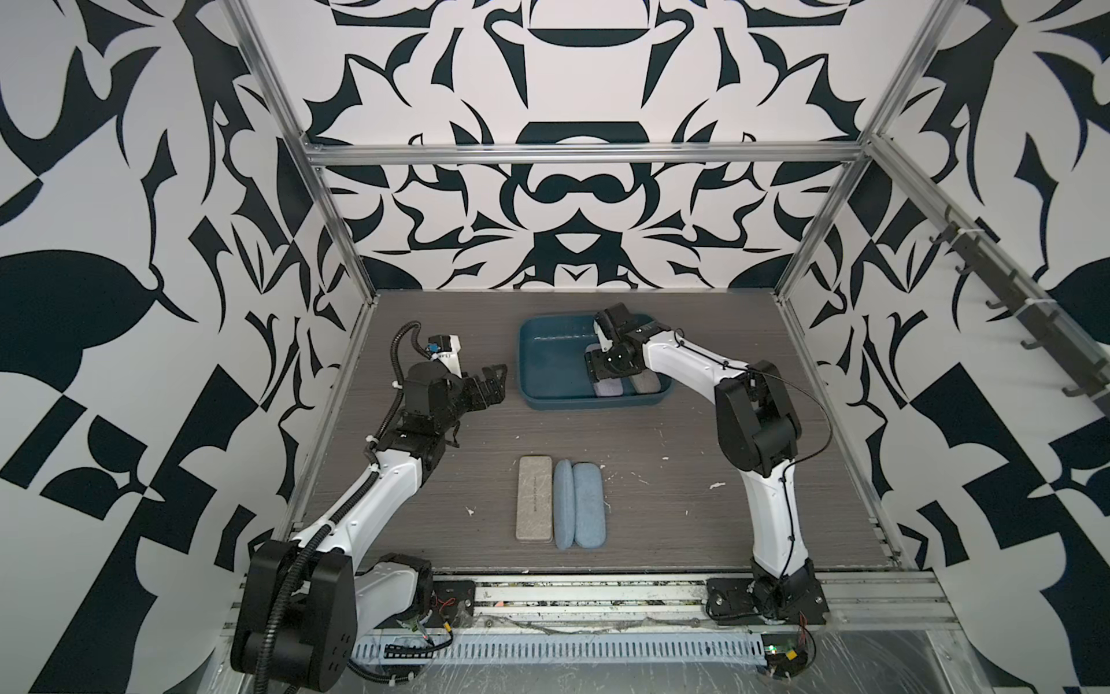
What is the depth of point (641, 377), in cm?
100.8
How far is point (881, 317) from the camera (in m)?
0.91
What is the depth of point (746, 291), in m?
1.27
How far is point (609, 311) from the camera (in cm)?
82.2
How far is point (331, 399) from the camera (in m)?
1.07
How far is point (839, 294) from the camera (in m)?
1.05
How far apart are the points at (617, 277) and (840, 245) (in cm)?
54.3
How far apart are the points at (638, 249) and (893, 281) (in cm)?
55.8
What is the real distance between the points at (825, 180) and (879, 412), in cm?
53.7
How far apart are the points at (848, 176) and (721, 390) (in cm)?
73.4
